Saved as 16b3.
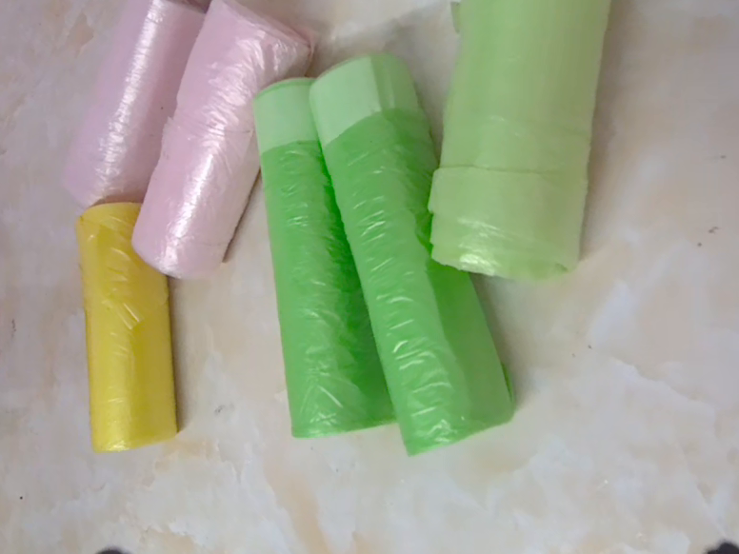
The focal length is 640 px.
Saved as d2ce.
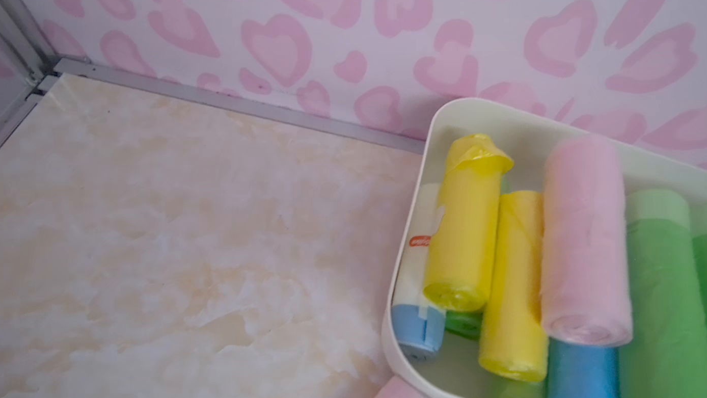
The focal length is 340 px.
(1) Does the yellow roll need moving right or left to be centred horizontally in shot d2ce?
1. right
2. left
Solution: 2.
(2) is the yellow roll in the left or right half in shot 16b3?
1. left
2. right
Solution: 1.
